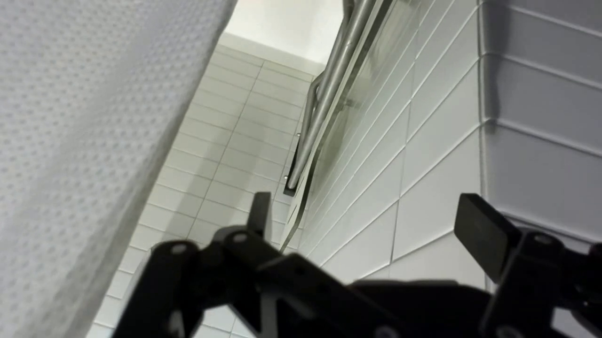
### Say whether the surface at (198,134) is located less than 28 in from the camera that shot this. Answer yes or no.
no

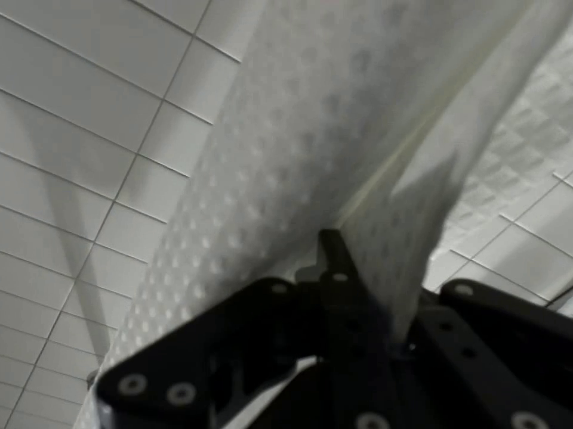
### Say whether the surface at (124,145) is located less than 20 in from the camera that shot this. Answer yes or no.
yes

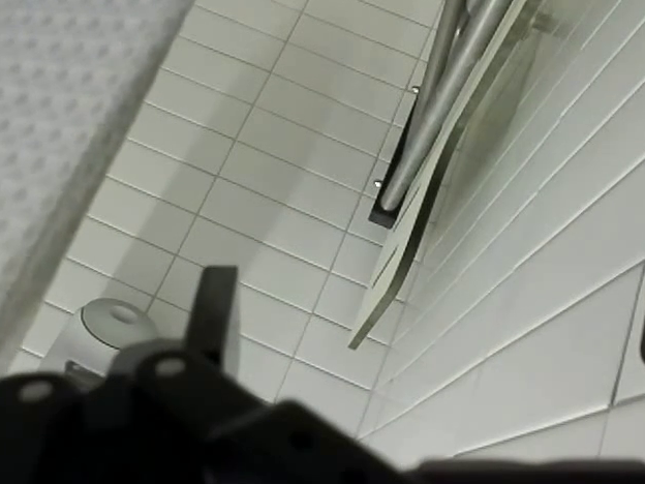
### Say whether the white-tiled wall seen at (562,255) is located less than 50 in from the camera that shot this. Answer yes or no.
yes

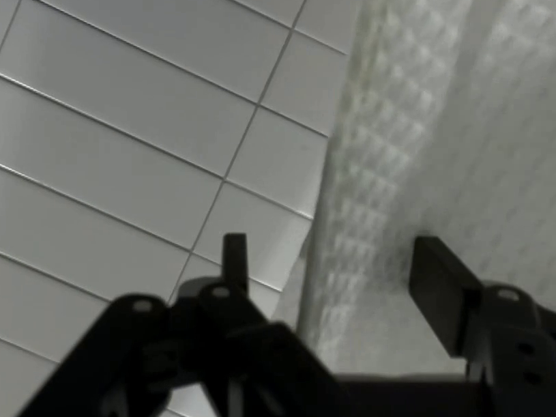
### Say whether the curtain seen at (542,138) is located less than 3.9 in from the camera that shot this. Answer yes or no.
no

